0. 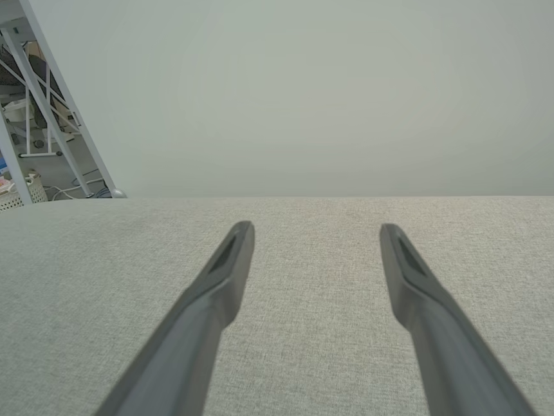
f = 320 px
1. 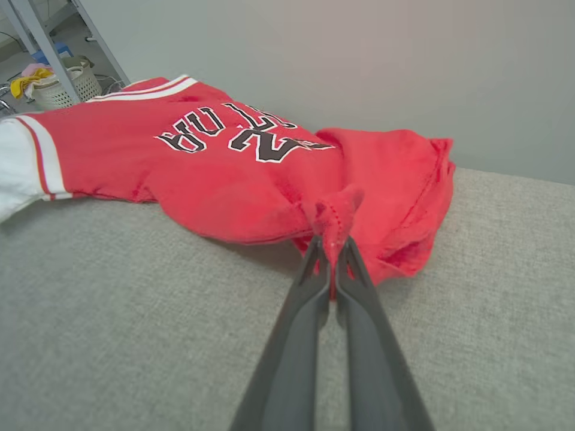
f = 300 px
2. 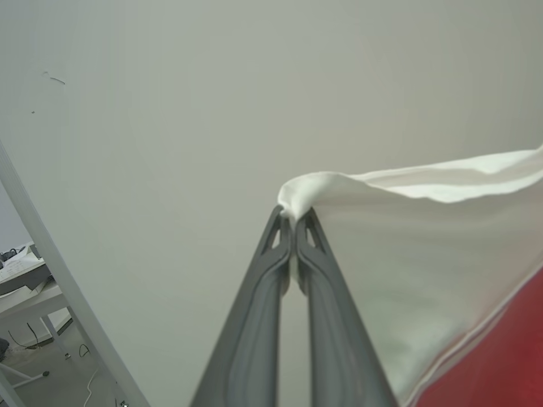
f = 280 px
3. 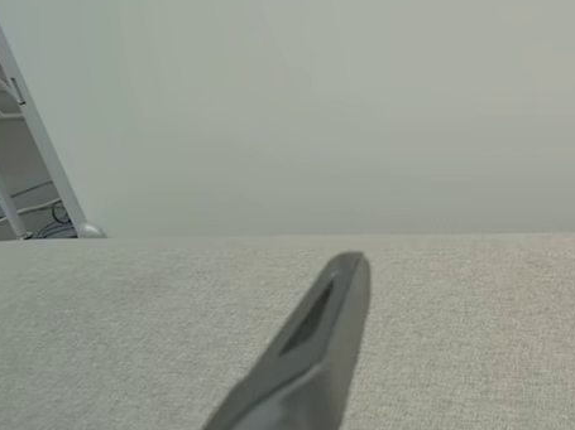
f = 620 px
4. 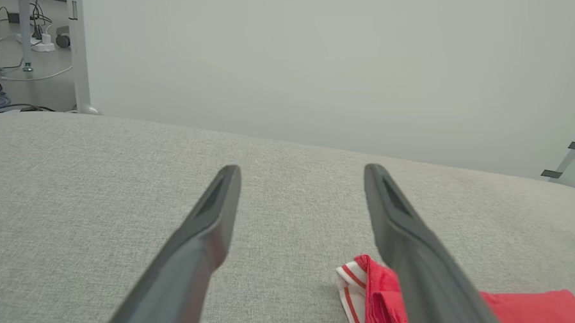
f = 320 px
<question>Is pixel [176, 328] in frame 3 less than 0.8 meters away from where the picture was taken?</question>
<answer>yep</answer>
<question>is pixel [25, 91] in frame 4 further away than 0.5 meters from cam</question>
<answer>yep</answer>
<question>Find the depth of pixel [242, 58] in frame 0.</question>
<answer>0.589 meters</answer>
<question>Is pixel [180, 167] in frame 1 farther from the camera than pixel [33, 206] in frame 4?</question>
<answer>nope</answer>
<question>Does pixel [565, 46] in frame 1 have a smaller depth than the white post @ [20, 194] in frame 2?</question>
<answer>yep</answer>
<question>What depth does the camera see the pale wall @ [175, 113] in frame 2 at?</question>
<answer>0.388 meters</answer>
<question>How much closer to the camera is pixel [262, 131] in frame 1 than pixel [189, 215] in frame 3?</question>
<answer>0.652 meters</answer>
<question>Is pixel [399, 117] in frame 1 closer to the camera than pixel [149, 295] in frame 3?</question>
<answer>yep</answer>
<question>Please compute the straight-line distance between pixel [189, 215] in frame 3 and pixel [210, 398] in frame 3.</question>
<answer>0.569 meters</answer>
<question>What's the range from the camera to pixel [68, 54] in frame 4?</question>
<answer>1.608 meters</answer>
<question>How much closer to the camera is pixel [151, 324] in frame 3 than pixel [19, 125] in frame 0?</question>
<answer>1.949 meters</answer>
